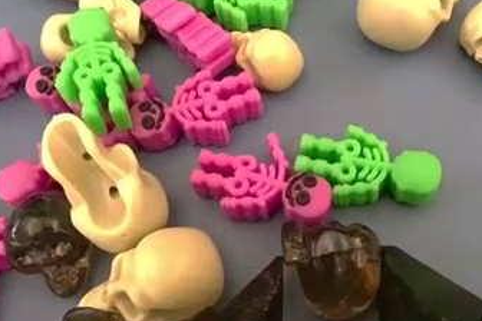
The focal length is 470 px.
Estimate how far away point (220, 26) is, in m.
0.14
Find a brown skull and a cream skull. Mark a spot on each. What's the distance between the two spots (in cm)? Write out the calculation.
Brown skull: pixel (334, 268), depth: about 9.6 cm
Cream skull: pixel (158, 278), depth: about 9.6 cm
Difference across the image: about 3.6 cm
Depth difference = 9.6 - 9.6 = 0.0 cm
Straight-line distance = sqrt(difference across the image^2 + depth difference^2) = sqrt(3.6^2 + 0.0^2) = 3.6 cm
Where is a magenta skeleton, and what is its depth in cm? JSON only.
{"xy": [248, 182], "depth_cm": 11.1}
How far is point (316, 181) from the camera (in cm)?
10.8
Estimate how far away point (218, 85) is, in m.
0.12
